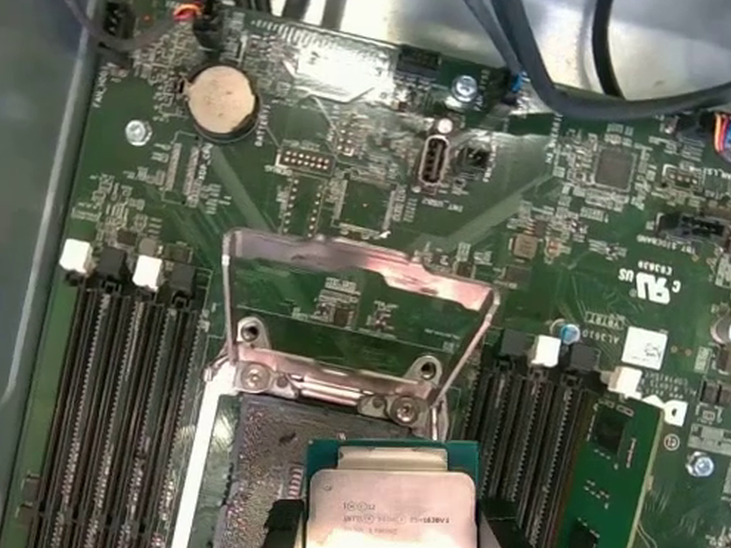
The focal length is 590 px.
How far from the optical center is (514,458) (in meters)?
0.179

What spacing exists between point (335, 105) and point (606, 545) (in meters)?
0.148

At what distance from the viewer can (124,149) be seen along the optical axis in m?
0.179

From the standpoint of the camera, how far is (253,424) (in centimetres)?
17.6

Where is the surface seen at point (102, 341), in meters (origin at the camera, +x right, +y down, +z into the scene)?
(-0.080, 0.021, 0.176)

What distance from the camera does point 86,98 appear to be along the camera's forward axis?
0.177 m

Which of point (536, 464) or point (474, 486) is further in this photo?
point (536, 464)

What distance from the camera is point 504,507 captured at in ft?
0.471

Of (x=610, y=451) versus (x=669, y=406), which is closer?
(x=610, y=451)

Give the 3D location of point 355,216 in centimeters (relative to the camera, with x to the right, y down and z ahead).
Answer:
(-0.3, -1.8, 18.2)

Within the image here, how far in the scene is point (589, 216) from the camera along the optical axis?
7.27 inches

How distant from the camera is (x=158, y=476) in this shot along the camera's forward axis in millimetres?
177

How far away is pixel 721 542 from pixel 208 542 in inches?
6.45

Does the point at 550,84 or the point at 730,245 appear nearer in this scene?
the point at 550,84

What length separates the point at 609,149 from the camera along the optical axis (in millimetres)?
185

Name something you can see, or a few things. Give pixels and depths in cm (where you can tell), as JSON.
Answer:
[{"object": "cpu cover", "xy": [347, 259]}, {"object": "green motherboard", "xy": [378, 200], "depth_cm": 18.2}]

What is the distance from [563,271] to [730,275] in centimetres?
5.4

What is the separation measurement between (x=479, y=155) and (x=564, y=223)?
35 mm
